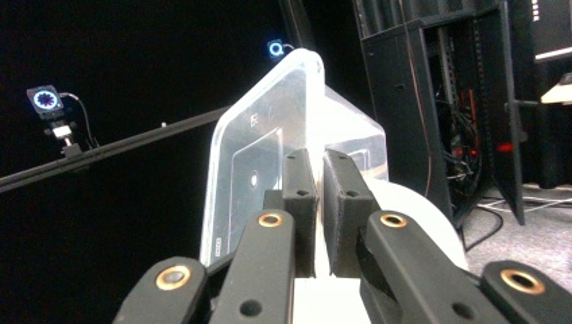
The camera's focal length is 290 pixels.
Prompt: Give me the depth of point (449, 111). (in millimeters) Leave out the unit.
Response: 1923

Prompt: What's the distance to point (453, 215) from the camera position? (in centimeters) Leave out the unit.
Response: 169

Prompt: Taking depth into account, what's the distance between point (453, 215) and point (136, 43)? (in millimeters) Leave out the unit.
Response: 1811

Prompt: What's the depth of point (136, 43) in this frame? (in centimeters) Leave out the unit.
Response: 109

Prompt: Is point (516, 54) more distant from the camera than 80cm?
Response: Yes.

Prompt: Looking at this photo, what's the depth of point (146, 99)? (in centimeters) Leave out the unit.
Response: 111

